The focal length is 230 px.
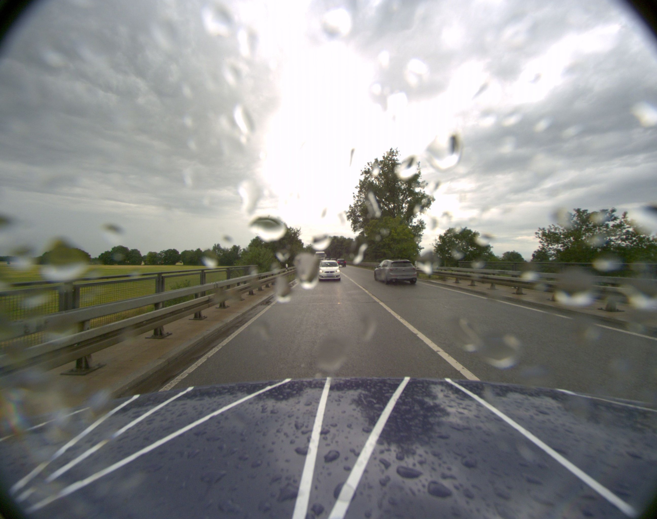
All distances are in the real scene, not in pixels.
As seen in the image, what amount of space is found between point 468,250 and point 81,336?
5059 centimetres

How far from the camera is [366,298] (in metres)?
10.1

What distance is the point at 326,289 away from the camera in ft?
41.7

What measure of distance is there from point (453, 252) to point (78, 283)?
76814mm

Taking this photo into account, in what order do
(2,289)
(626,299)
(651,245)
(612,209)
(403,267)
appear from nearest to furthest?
(626,299) → (403,267) → (651,245) → (612,209) → (2,289)

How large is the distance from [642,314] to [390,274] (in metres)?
8.33

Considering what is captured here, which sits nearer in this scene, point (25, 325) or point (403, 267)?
point (403, 267)

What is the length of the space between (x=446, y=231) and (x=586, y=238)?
87.1ft

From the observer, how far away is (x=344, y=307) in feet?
27.1

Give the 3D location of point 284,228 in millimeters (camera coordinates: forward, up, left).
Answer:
(41661, 6006, 8280)

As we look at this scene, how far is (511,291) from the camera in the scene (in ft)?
27.1

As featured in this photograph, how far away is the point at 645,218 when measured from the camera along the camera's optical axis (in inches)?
874

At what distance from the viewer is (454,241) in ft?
153

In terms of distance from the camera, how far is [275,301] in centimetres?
939

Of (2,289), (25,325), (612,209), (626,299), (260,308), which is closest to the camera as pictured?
(626,299)

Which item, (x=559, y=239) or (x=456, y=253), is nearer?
(x=559, y=239)

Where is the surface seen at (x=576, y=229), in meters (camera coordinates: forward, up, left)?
(25.73, 3.64, -27.46)

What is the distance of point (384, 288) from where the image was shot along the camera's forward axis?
13.3 m

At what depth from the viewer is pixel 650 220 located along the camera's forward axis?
72.4 ft

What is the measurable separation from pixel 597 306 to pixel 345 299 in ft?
23.5

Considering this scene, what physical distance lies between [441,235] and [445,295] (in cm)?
5537

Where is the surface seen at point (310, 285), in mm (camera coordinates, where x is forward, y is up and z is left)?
(15110, -1514, 1259)

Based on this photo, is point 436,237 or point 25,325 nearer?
point 25,325
